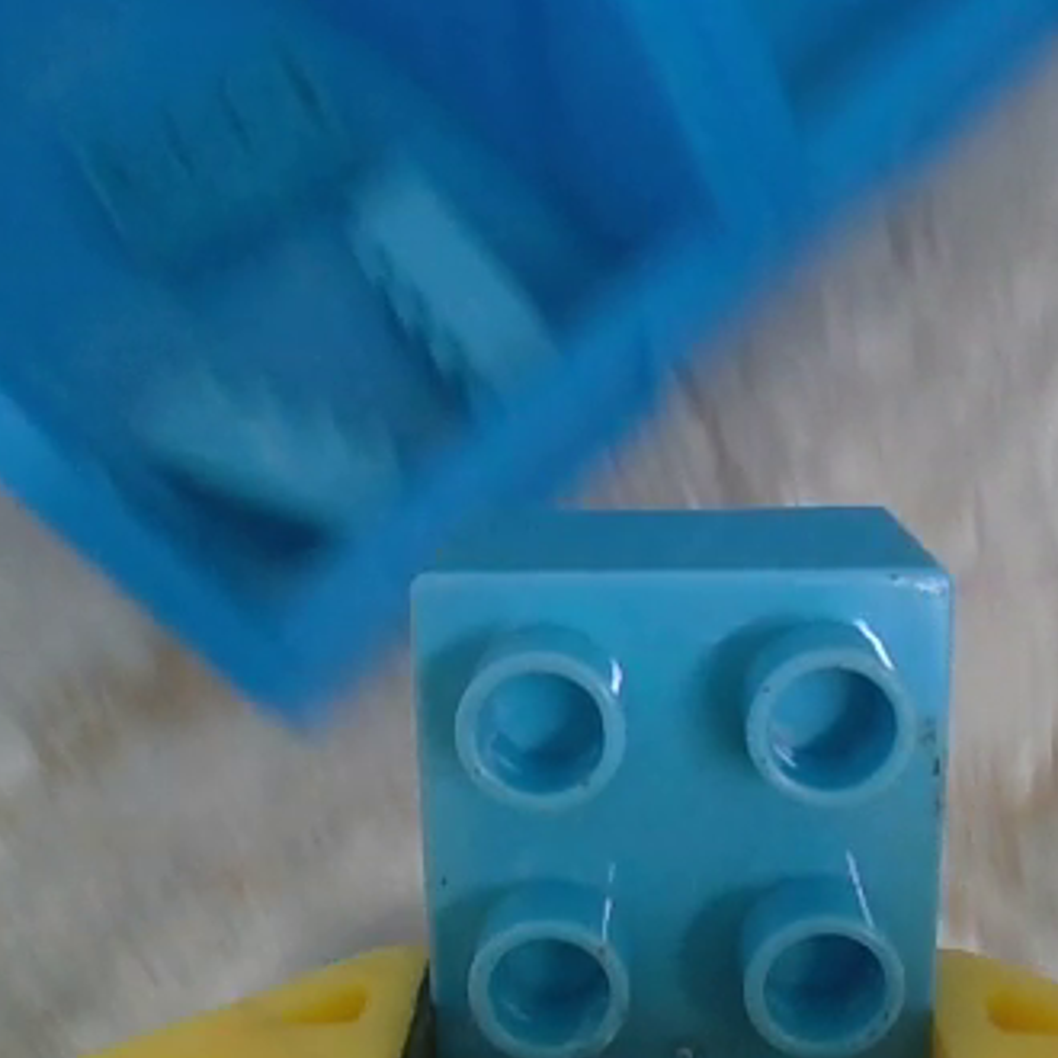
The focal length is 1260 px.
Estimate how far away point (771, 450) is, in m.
0.321
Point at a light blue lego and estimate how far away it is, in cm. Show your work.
Position in the image: (687, 706)
Edge pixels: (431, 913), (934, 913)
Size in pixels = 934 − 431 = 503 px
Real size ≈ 3.1 cm
Distance from the camera = focal length × real size / size in pixels = 1260 × 3.1 / 503 = 7.8 cm
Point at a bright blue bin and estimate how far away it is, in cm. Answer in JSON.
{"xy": [290, 155], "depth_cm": 33.8}
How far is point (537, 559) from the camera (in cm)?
7.7
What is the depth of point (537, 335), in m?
0.295
